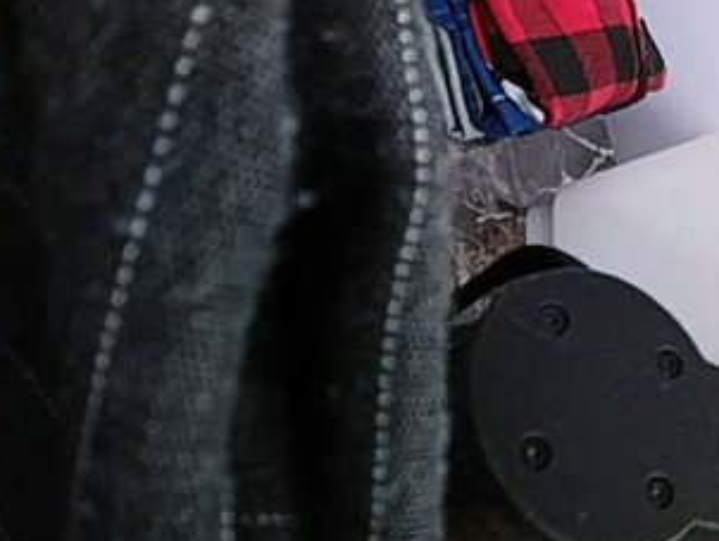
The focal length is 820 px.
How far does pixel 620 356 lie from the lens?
0.495 ft

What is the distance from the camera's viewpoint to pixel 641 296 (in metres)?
0.158

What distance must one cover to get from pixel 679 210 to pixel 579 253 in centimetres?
7.4

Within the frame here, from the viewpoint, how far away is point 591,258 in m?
0.501

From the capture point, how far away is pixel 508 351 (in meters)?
0.144

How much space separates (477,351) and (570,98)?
0.346 metres

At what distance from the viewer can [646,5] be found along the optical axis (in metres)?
0.757

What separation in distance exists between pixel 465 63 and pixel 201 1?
438mm

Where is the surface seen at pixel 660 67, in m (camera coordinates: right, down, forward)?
(0.232, -0.160, 0.593)

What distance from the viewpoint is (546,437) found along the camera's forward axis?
13.9 cm

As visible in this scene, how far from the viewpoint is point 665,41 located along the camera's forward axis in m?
0.751

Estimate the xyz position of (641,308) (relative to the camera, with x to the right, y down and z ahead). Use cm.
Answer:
(5.7, 0.7, 15.7)

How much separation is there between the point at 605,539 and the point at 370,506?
88 millimetres

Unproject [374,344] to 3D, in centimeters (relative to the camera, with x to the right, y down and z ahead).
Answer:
(0.1, 0.6, 6.1)

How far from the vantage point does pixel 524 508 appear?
132 millimetres

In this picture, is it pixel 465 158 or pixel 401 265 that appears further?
pixel 465 158

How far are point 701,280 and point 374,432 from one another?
424mm

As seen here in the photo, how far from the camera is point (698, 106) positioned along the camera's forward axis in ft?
2.426
